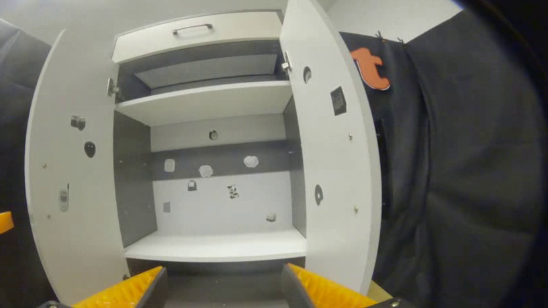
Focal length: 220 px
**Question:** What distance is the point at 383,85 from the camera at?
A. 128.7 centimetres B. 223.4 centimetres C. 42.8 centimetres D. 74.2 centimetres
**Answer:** D.

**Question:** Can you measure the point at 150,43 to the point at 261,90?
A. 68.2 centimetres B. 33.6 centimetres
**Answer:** B.

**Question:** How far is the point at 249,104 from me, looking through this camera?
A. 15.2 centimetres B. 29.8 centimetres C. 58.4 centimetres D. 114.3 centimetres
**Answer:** C.

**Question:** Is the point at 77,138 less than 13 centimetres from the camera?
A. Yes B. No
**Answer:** B.

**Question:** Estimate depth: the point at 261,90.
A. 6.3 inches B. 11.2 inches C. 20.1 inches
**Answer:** C.

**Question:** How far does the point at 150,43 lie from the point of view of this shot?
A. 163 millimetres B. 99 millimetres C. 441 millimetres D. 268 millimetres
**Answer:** C.

